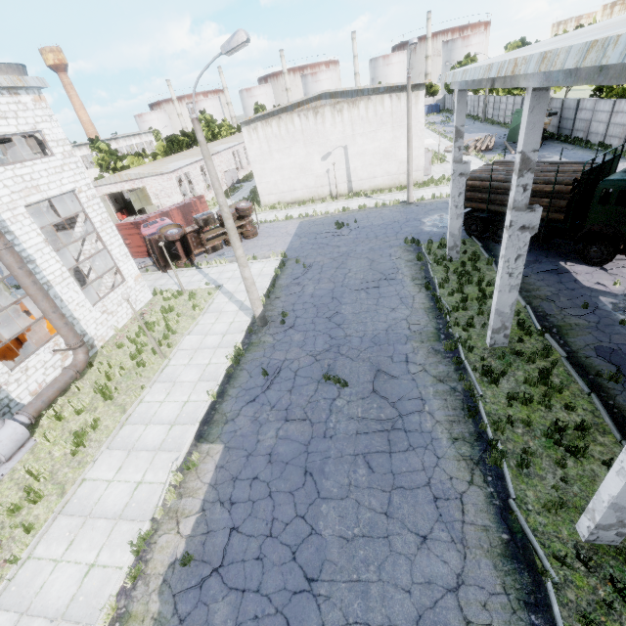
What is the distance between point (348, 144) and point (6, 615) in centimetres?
3294

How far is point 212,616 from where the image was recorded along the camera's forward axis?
645 cm

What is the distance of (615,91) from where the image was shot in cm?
2888

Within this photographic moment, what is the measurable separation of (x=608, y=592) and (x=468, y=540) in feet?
7.42

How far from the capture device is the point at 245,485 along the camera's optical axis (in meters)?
8.62

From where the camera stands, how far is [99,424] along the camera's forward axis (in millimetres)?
11508

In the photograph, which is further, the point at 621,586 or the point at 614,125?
the point at 614,125

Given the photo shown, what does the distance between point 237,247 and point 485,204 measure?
529 inches

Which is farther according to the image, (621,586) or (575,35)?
(575,35)

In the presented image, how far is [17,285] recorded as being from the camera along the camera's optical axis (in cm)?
2706

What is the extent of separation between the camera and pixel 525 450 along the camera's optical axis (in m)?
7.86

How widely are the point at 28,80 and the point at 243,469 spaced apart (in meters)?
18.1

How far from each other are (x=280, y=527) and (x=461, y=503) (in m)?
4.34

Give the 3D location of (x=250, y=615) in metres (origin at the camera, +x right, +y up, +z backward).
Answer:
(-1.26, -6.14, -6.35)

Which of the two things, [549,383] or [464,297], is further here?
[464,297]

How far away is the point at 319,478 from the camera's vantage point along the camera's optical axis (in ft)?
27.6

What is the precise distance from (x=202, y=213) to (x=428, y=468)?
21996mm

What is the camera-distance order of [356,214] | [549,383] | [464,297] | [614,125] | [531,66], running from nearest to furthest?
1. [531,66]
2. [549,383]
3. [464,297]
4. [356,214]
5. [614,125]

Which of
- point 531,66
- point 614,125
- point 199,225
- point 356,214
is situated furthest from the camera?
point 614,125

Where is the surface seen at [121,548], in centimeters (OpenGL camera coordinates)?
(-480, -591, -786)

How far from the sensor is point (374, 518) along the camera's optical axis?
7.38 meters

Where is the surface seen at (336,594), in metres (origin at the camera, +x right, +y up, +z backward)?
(0.49, -5.73, -6.38)

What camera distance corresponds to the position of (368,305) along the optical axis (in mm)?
14758
